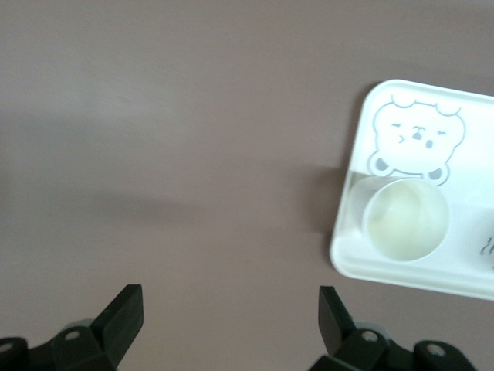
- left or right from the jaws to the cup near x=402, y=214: right
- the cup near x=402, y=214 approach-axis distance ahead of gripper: 7.0 inches
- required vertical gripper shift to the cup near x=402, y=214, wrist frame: up 0.7 inches
